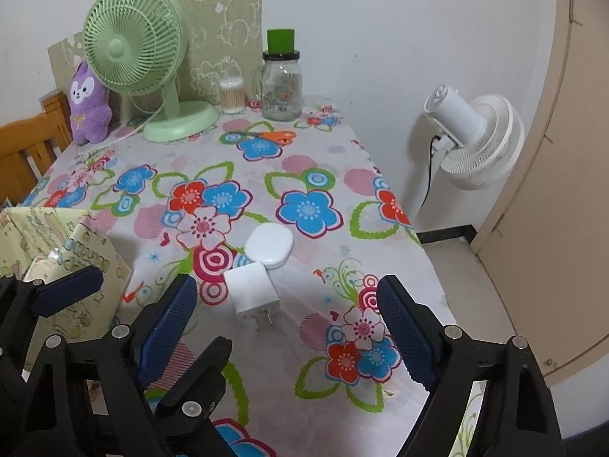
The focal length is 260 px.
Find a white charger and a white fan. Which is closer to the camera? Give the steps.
White charger: at (249, 285), depth ≈ 21.8 cm
White fan: at (479, 148), depth ≈ 48.7 cm
Compare the depths: 21.8 < 48.7
Closer to the camera: white charger
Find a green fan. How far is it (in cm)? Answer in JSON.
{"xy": [134, 28], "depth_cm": 27.4}
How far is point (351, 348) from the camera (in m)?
0.195
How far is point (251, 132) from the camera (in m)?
0.477
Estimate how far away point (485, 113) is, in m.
0.488
